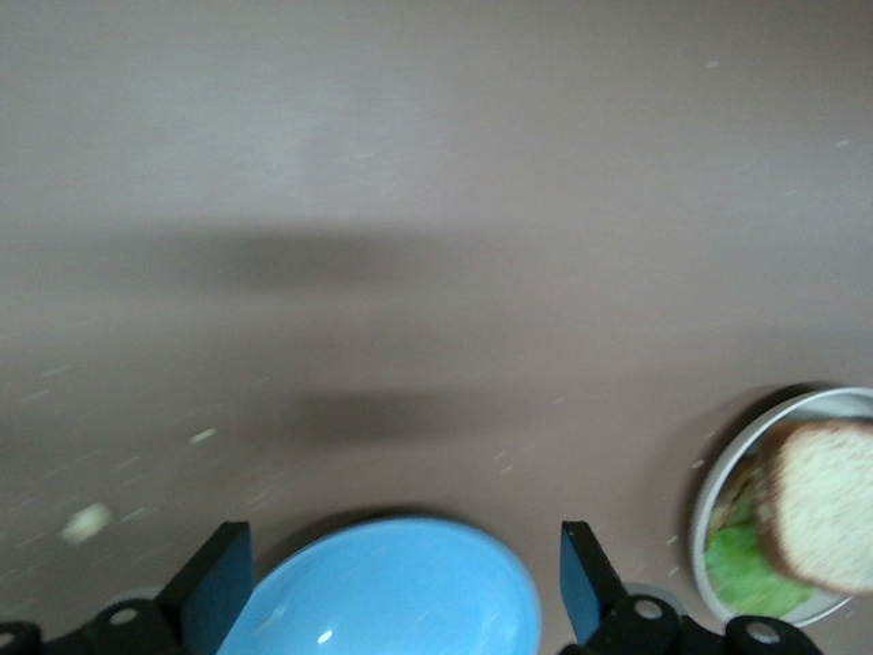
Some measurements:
Operator: Approach-axis distance from fingertips to the plate at (843, 401), please. (Unit: centimeters)
Robot: 22.7 cm.
Operator: Is the bread slice at (813, 471) left or right of the robot hand?
Robot: Right.
Operator: By how much, and which way, is the plate at (843, 401) off to the side of the gripper (centimeters)?
Robot: 31.0 cm to the right.
Operator: Estimate depth: the bread slice at (813, 471). (Unit: centimeters)
Robot: 36.6 cm.
